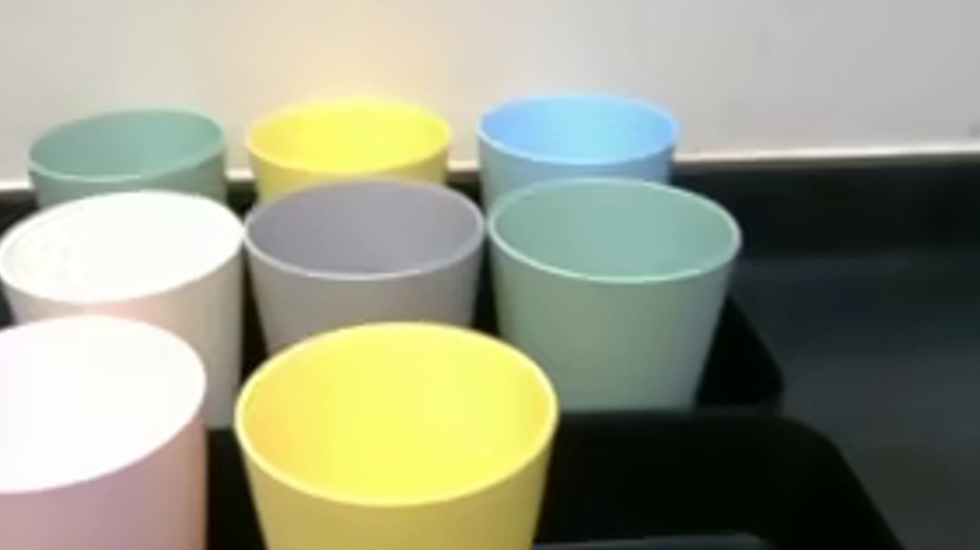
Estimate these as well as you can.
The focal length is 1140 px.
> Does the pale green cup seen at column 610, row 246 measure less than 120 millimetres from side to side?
Yes.
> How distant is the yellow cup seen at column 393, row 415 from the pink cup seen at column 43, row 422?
It comes to 95 millimetres.
